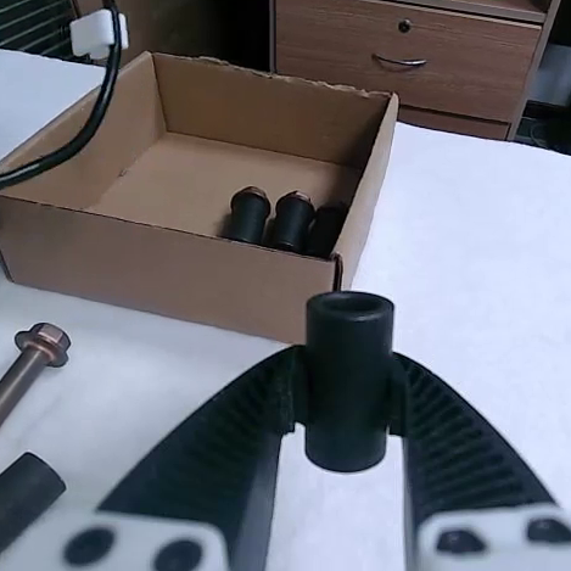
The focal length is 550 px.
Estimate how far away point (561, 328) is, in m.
0.277
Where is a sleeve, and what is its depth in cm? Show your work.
Position in the image: (348, 337)
Endpoints: (343, 472), (354, 291)
Apparent size = sqrt((354 - 343)^2 + (472 - 291)^2) = 181 px
True size: about 4.2 cm
Depth = focal length * true size / apparent size = 550 * 4.2 / 181 = 12.8 cm
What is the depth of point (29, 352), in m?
0.216
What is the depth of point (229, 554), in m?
0.075
